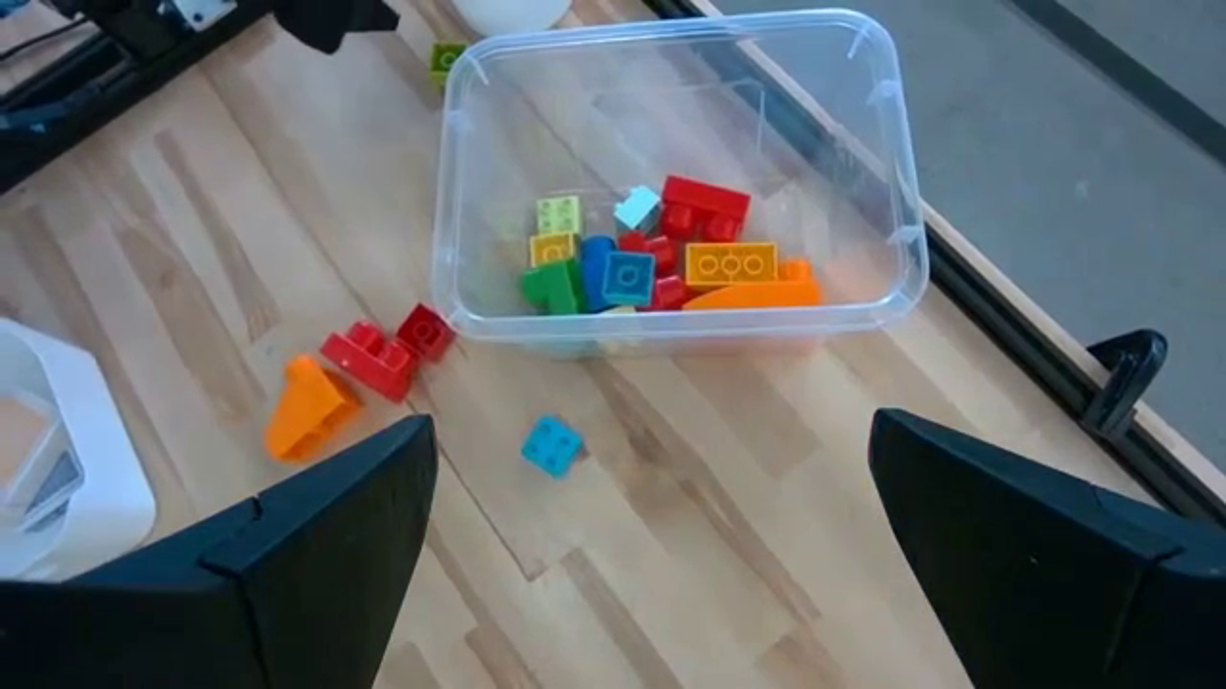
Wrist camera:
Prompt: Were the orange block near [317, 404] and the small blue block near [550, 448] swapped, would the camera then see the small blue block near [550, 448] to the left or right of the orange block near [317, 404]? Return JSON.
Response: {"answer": "left"}

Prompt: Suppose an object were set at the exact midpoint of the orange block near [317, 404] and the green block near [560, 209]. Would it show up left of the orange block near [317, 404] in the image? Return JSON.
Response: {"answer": "no"}

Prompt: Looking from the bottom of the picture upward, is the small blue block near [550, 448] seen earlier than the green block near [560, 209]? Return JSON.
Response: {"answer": "yes"}

